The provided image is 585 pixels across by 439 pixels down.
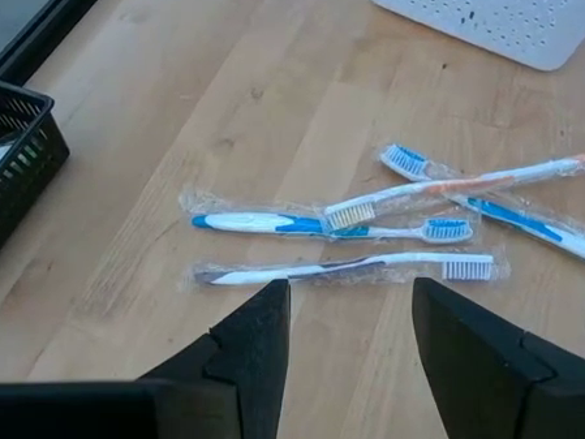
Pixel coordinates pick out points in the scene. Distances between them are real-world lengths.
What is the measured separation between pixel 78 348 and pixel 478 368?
260 millimetres

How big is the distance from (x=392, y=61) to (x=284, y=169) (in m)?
0.131

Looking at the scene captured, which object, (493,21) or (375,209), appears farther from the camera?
(493,21)

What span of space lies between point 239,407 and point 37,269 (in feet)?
0.936

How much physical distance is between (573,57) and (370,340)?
27.4 cm

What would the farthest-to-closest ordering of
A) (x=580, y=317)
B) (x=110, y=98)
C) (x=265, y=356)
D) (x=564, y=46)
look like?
(x=110, y=98)
(x=564, y=46)
(x=580, y=317)
(x=265, y=356)

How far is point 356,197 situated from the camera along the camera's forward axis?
290mm

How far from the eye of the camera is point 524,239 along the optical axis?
262mm

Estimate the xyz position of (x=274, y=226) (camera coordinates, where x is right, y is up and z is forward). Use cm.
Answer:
(-1.2, -0.4, 28.0)

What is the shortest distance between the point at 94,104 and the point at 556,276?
0.365 meters

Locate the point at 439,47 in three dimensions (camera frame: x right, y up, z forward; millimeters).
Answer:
(120, 141, 339)

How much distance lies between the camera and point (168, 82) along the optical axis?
1.162ft

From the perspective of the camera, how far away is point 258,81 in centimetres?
34.5

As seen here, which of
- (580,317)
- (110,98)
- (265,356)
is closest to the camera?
(265,356)

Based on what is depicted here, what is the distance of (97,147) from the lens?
13.11 inches

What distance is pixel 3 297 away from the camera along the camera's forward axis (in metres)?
0.286

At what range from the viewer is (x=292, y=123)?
322 mm

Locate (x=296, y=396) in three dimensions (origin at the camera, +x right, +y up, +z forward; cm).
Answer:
(0.2, -10.0, 23.9)

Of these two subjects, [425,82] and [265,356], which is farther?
[425,82]

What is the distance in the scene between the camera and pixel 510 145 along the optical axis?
293 mm

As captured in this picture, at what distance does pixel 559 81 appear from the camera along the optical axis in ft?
1.022

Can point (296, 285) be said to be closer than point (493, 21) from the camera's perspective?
Yes

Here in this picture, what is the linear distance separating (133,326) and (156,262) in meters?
0.043
